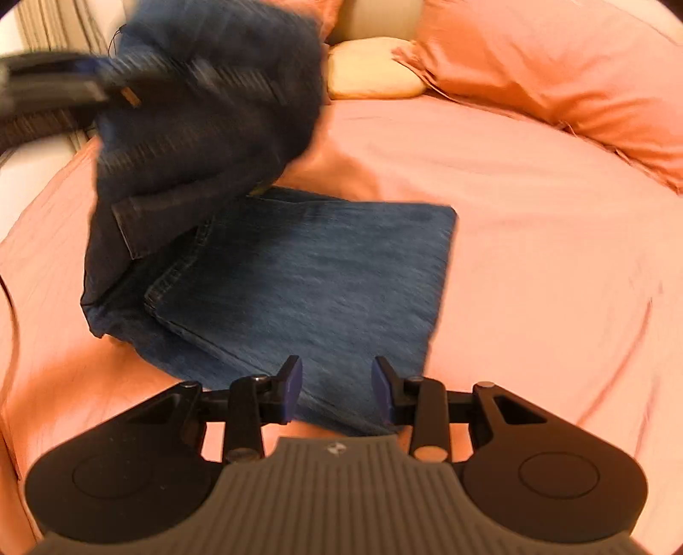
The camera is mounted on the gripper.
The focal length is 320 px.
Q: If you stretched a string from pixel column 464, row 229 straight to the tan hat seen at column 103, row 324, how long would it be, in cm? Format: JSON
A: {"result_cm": null}
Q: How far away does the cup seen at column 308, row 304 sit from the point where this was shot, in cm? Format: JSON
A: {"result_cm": null}
Q: depth of the folded jeans seen at column 307, row 278
Measure in cm. Format: JSON
A: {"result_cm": 29.6}
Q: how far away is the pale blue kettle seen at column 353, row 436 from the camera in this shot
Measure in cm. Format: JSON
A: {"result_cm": null}
